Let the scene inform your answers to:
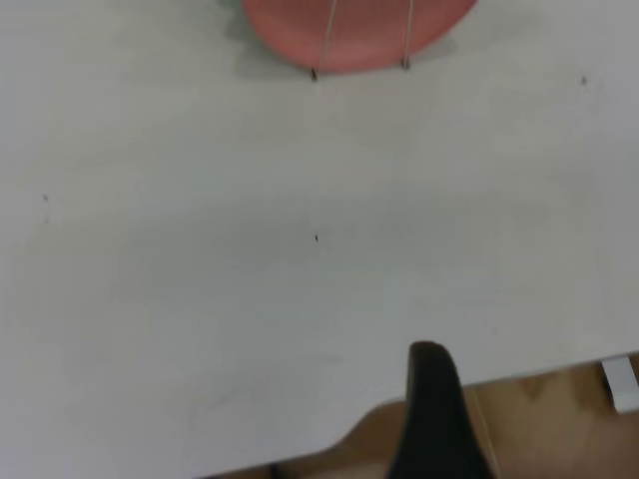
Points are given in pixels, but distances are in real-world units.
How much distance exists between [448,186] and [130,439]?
0.31 m

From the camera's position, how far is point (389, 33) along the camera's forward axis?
0.52 m

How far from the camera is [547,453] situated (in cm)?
45.0

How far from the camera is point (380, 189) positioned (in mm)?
501

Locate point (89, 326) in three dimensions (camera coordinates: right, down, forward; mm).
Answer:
(-173, 59, 450)

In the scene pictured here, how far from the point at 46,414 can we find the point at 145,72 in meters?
0.29

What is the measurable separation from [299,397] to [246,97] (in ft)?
0.84

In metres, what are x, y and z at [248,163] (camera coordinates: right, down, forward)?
(-0.064, -0.069, 0.503)

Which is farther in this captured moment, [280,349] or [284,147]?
[284,147]

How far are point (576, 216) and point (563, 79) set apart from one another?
0.13 meters

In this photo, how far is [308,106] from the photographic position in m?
0.53

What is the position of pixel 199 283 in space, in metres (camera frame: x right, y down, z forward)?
(-0.097, 0.028, 0.465)

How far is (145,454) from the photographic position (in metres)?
0.42

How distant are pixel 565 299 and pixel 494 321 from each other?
0.197 feet

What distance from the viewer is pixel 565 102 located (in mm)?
540

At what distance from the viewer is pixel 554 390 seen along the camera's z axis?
46.3cm

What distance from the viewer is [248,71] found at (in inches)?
20.99

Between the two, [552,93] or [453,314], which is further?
[552,93]

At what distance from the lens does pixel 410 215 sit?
495 mm

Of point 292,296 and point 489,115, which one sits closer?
point 292,296

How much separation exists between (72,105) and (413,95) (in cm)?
28.8
